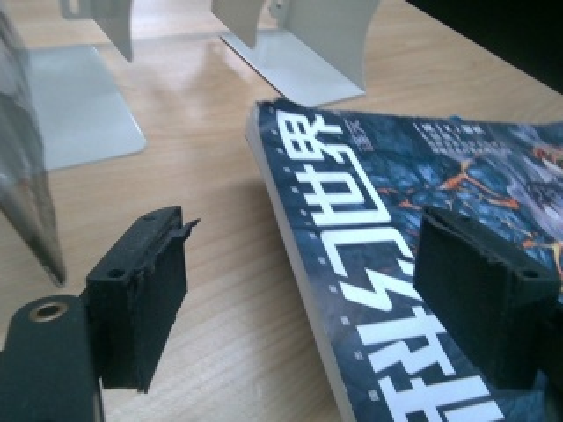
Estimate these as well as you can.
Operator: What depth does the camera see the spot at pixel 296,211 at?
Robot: The depth is 176 millimetres.
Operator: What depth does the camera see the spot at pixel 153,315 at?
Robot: The depth is 74 millimetres.
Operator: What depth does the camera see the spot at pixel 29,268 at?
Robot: The depth is 179 millimetres.
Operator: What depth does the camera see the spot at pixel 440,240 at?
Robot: The depth is 90 millimetres.
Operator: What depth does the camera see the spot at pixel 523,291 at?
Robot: The depth is 68 millimetres.
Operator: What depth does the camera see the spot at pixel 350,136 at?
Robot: The depth is 229 millimetres.
